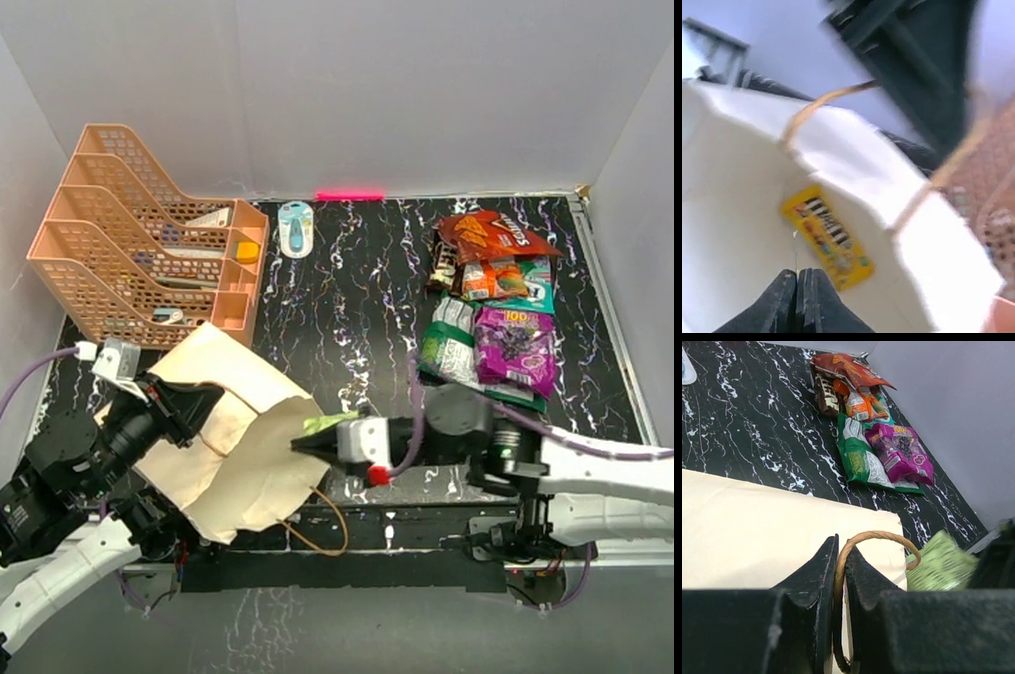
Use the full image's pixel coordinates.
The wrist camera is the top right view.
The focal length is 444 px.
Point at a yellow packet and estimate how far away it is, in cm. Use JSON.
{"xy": [825, 236], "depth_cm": 51.9}
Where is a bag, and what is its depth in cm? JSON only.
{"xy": [699, 223], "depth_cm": 42.9}
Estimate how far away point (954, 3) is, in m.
0.206
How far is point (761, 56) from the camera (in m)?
0.674
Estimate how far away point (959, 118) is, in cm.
22.3
